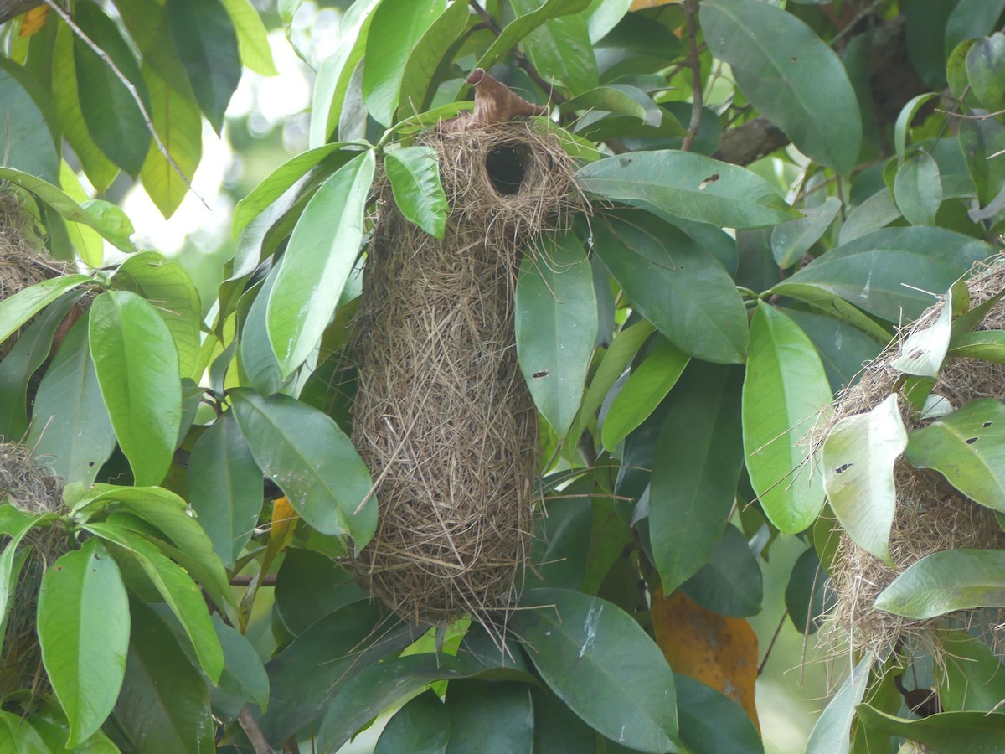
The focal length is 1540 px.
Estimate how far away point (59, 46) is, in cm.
103.6
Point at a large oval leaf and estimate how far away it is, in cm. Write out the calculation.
Pixel: (695, 469)
Opposite edges: (672, 590), (712, 365)
Size in pixels = √((712 − 672)² + (590 − 365)²) = 229 px
Real size ≈ 12.7 cm
Distance from the camera = focal length × real size / size in pixels = 1540 × 12.7 / 229 = 85.4 cm
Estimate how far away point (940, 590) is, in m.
0.674
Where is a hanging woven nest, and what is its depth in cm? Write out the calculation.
Pixel: (453, 374)
Opposite edges: (429, 619), (481, 125)
Size in pixels = √((481 − 429)² + (619 − 125)²) = 497 px
Real size ≈ 26.5 cm
Distance from the camera = focal length × real size / size in pixels = 1540 × 26.5 / 497 = 82.1 cm
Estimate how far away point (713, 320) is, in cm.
82.3
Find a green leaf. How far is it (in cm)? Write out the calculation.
Pixel: (783, 419)
Opposite edges: (777, 308), (789, 532)
Size in pixels = √((789 − 777)² + (532 − 308)²) = 224 px
Real size ≈ 11.5 cm
Distance from the camera = focal length × real size / size in pixels = 1540 × 11.5 / 224 = 79.1 cm
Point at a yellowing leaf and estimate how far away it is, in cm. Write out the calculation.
Pixel: (708, 648)
Opposite edges: (654, 598), (759, 723)
Size in pixels = √((759 − 654)² + (723 − 598)²) = 163 px
Real size ≈ 10.2 cm
Distance from the camera = focal length × real size / size in pixels = 1540 × 10.2 / 163 = 96.4 cm
